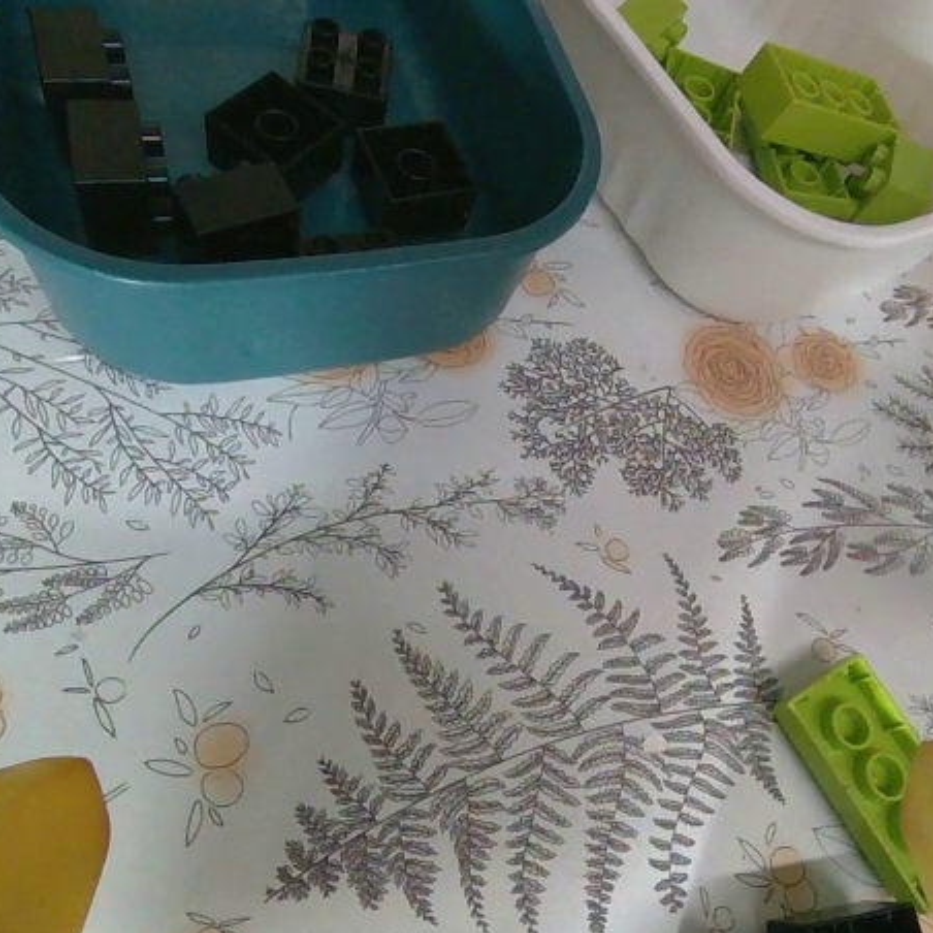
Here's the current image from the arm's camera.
Question: Locate the loose lime green lego and estimate the distance from the camera (cm).
Answer: (853, 744), 23 cm

Question: Could you work out how far sideways the hand needs to shift to line up with the white tub @ (791, 259), in cm? A rough figure will do. Just the number. Use signs: + is right.
Answer: +9

Question: Give a pixel on a teal tub, and its distance along the optical axis in cm.
Answer: (296, 331), 21 cm

